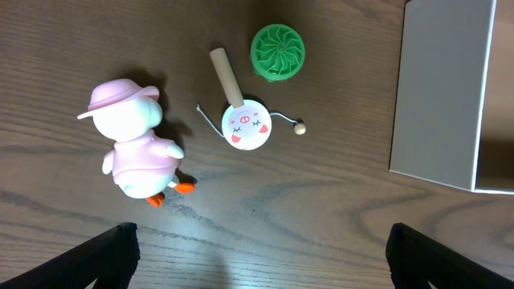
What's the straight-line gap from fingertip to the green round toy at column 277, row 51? around 188 millimeters
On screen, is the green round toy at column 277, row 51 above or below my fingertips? above
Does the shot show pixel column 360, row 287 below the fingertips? yes
